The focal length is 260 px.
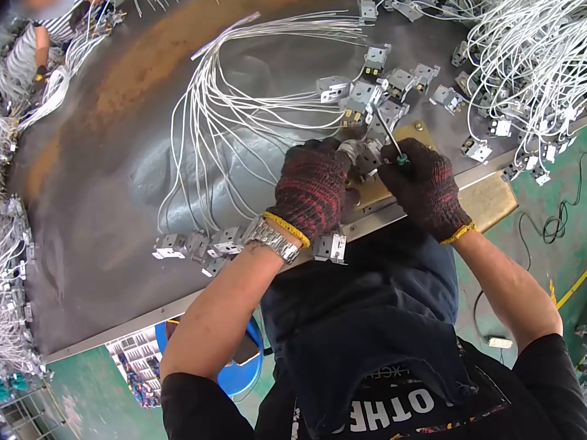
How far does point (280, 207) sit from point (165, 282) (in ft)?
0.92

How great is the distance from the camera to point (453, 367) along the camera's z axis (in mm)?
203

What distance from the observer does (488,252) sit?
238mm

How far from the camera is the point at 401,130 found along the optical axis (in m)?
0.37

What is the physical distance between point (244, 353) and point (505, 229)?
1.32 m

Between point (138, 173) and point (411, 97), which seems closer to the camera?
point (411, 97)

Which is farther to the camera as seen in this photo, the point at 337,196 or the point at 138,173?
the point at 138,173

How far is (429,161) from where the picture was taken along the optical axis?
0.25m

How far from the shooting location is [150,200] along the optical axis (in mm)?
419

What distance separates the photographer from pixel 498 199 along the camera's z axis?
3.223ft

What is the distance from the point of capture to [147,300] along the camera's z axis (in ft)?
1.33

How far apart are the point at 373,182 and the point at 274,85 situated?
0.24 metres

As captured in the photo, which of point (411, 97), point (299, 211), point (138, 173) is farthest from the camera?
point (138, 173)

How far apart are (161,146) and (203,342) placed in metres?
0.37

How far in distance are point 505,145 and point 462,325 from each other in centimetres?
108.5

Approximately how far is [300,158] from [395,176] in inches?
4.65

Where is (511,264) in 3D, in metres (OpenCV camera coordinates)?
(0.272, 0.055, 0.230)

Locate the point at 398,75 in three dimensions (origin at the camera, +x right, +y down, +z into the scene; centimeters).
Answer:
(15.0, -22.3, 31.5)

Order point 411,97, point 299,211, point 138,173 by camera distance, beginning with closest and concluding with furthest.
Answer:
1. point 299,211
2. point 411,97
3. point 138,173

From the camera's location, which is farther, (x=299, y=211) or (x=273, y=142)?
(x=273, y=142)

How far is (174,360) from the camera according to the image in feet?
0.73

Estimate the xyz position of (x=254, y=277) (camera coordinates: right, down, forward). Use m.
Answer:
(-0.041, 0.057, 0.253)

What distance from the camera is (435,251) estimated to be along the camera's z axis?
1.368ft
